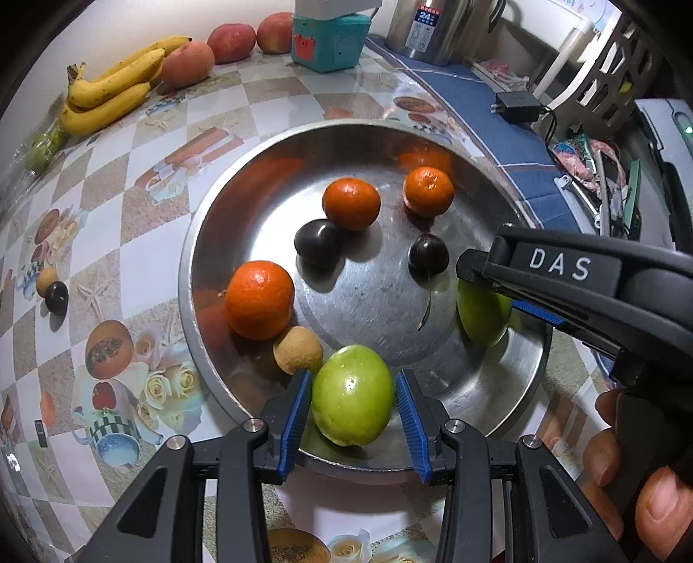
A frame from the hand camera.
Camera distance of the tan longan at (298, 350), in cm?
12.7

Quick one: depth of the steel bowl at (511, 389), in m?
0.136

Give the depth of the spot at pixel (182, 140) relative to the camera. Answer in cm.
17.7

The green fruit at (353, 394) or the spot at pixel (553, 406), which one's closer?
green fruit at (353, 394)

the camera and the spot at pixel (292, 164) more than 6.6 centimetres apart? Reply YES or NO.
YES.

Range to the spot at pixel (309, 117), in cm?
20.2

